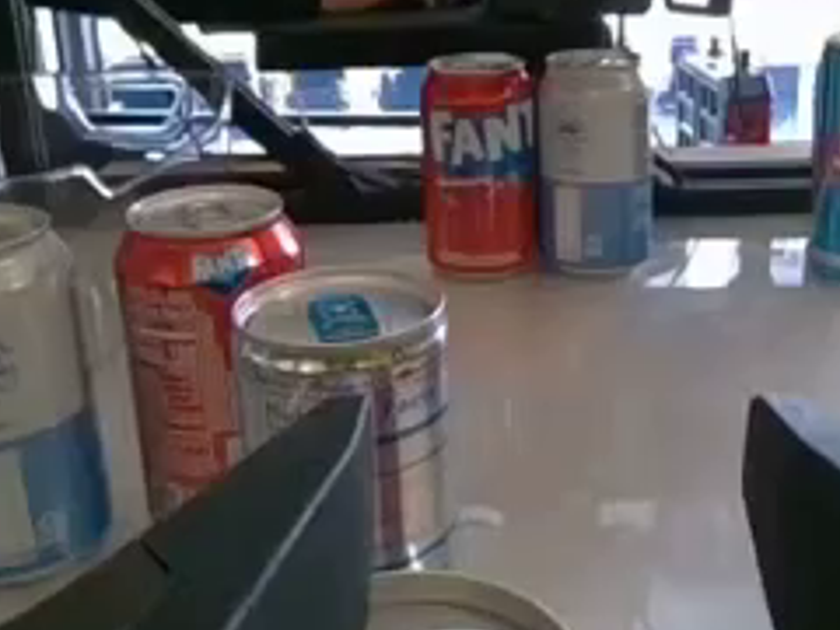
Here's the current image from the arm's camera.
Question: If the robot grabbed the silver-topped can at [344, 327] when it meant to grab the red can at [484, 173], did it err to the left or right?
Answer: Left.

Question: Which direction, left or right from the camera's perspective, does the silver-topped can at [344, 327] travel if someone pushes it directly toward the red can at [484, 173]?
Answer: Right.

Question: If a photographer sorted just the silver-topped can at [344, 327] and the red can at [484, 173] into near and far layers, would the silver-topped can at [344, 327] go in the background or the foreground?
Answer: The foreground.

